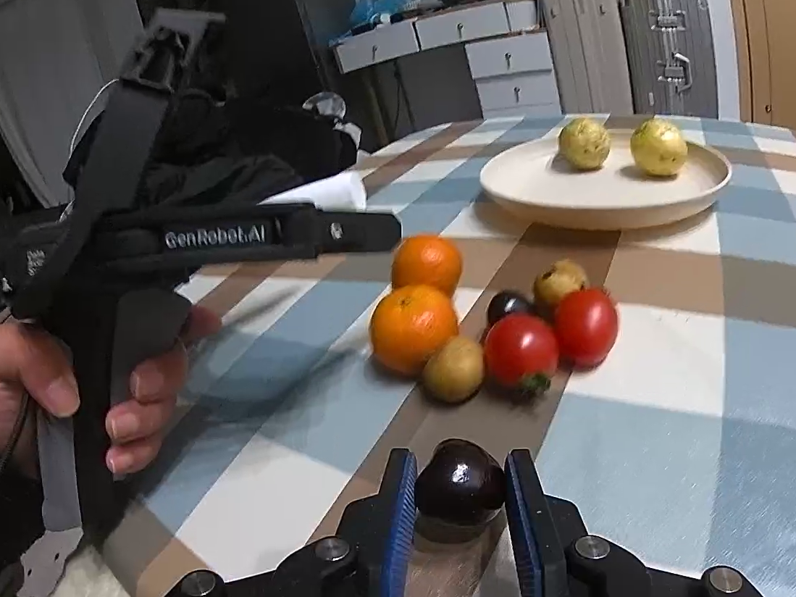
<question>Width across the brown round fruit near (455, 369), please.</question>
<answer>Approximately 1.1 in</answer>
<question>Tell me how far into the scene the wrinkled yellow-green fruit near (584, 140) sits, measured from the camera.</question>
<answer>Approximately 13.7 in</answer>
